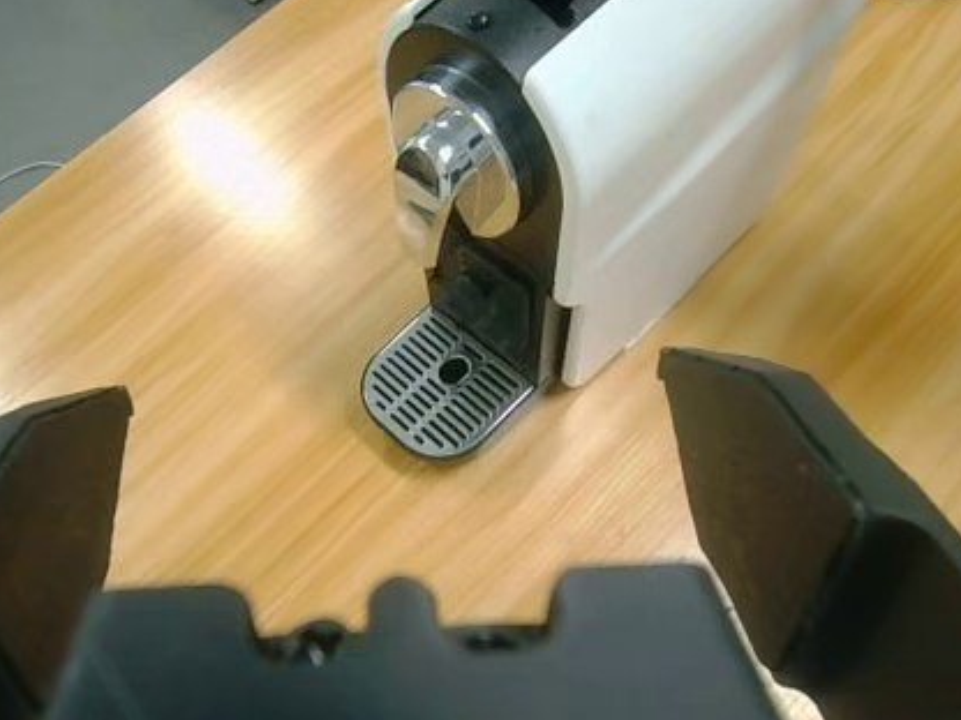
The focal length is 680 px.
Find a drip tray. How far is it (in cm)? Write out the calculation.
Pixel: (437, 391)
Edges: (384, 347), (490, 433)
Span in the image = sqrt((490 - 384)^2 + (433 - 347)^2) = 136 px
Real span ≈ 8.2 cm
Distance = focal length * real span / span in the image = 680 * 8.2 / 136 = 41.0 cm
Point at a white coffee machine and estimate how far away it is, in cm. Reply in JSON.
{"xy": [606, 81], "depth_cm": 22.0}
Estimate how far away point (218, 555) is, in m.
0.394
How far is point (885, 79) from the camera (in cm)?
45.7
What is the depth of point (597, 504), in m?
0.374
